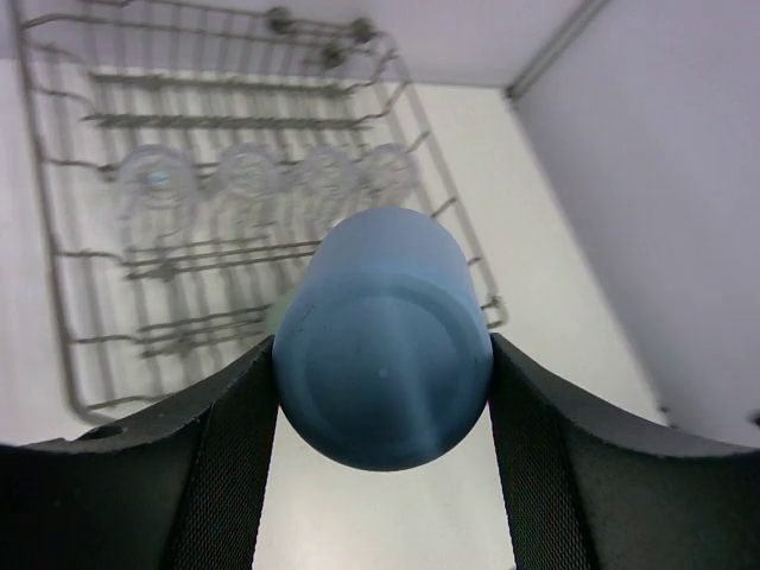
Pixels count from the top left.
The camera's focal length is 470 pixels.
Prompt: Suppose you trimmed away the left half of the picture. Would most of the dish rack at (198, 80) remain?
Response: no

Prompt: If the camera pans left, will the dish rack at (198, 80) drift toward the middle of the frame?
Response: yes

